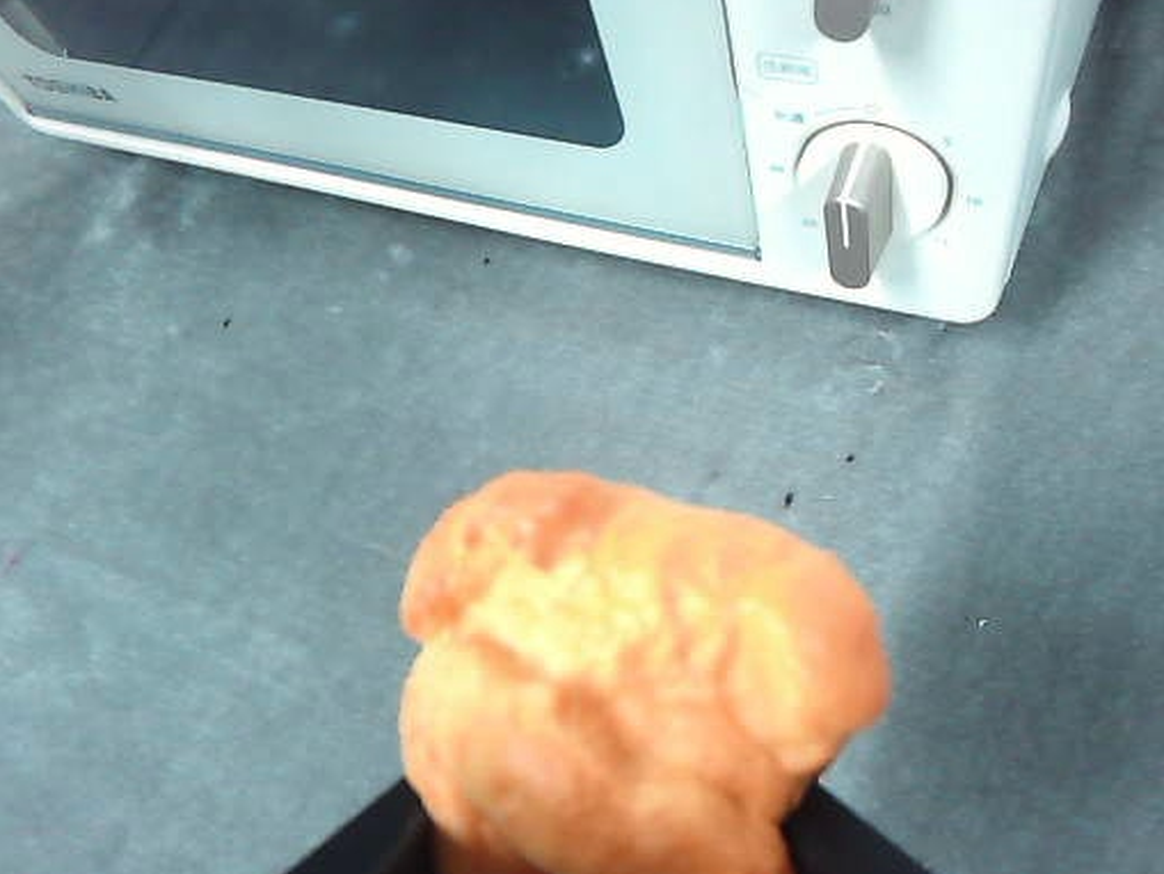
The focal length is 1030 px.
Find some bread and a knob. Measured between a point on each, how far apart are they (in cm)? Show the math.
Bread: at (636, 703), depth ≈ 10.3 cm
Knob: at (858, 193), depth ≈ 22.4 cm
Difference in the image plane ≈ 10.5 cm
Depth difference = 22.4 - 10.3 = 12.1 cm
Distance = sqrt(difference in the image plane^2 + depth difference^2) = sqrt(10.5^2 + 12.1^2) = 16.0 cm
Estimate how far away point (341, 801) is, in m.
0.298
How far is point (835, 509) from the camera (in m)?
0.298
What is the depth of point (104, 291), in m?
0.396
